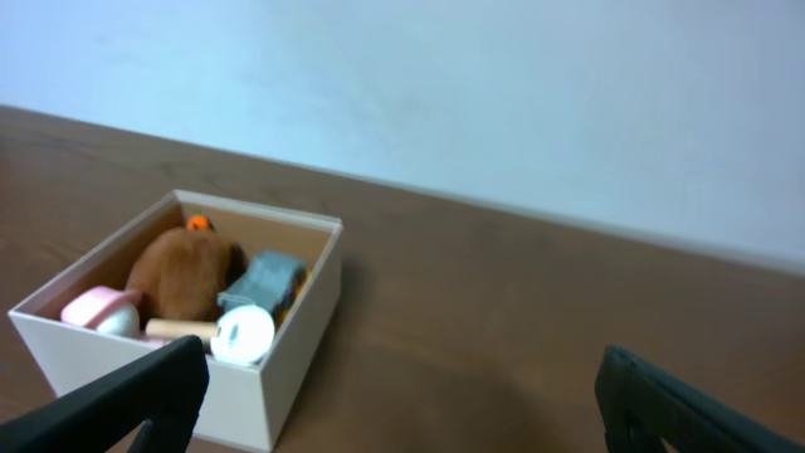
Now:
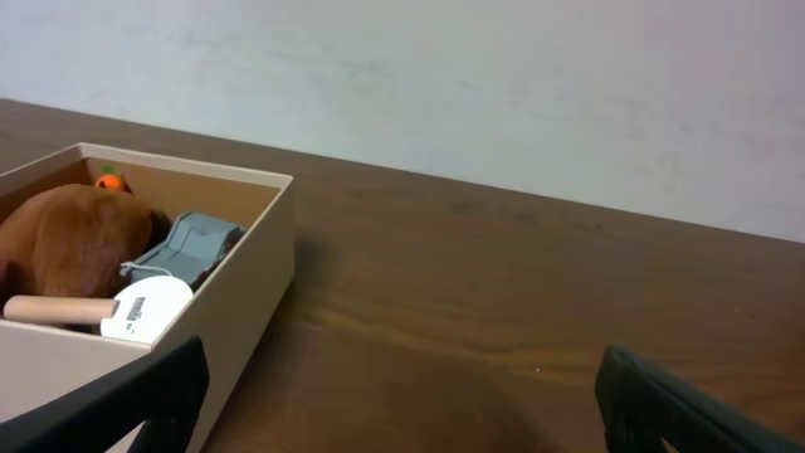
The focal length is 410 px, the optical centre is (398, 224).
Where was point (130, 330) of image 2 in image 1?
[231, 348]
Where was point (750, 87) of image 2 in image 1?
[751, 133]
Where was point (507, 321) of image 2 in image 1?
[513, 342]
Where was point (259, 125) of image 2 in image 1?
[305, 151]
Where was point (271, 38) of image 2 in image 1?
[317, 79]
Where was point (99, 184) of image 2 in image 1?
[192, 225]
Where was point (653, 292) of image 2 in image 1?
[646, 319]
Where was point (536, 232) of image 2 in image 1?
[547, 258]
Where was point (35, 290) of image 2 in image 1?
[159, 312]
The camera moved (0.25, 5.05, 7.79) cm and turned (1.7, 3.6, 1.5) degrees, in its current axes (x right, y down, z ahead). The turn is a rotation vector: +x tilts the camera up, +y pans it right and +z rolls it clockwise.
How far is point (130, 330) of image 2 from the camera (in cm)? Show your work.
Match in image 1: (231, 348)
Lens distortion: small
Corrected for the turn = (231, 348) rotated by (-1.7, -3.6, -1.5) degrees = (202, 370)
Shift in x = 202 - 130 = 72 px
Pixels from centre = 202 - 398 = -196 px
Depth = (focal length * move right - pixels from centre * move ahead) / shift = (410 * 0.25 - (-196) * 7.79) / 72 = (102.5 - (-1526.84)) / 72 = 1629.34 / 72 = 22.6 cm
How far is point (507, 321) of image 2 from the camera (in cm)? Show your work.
Match in image 1: (513, 342)
Lens distortion: small
Corrected for the turn = (513, 342) rotated by (-1.7, -3.6, -1.5) degrees = (490, 351)
Shift in y = 351 - 321 = 30 px
Pixels from centre = 351 - 224 = 127 px
Depth = (focal length * move down - pixels from centre * move ahead) / shift = (410 * 5.05 - 127 * 7.79) / 30 = (2070.5 - 989.33) / 30 = 1081.17 / 30 = 36.0 cm
